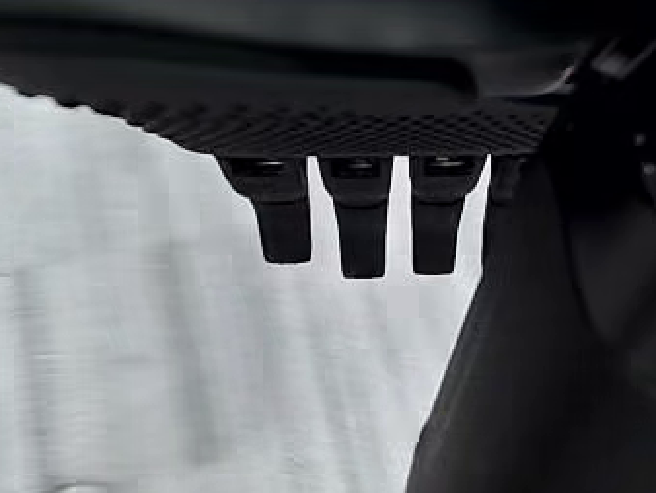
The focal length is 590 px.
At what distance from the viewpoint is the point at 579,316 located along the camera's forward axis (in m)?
0.07

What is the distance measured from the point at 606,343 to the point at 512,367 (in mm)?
14

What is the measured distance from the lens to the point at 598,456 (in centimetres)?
6.8

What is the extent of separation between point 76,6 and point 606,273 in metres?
0.07

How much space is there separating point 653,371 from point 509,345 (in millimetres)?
20

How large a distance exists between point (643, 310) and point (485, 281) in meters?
0.03

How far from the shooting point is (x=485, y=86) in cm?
7.0

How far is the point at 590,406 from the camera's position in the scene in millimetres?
70

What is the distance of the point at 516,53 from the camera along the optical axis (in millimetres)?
64

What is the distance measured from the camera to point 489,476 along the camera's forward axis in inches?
3.02

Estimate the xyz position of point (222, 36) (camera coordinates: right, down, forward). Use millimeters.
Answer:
(-11, -23, 66)

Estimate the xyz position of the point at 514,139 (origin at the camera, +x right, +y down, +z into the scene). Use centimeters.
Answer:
(2.7, -1.6, 8.3)

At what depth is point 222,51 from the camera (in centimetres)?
6.7

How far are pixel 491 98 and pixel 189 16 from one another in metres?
0.04

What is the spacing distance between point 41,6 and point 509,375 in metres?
0.07

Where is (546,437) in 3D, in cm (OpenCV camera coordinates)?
(2.7, 2.4, 7.2)

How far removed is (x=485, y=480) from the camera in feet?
0.25

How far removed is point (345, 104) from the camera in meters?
0.07
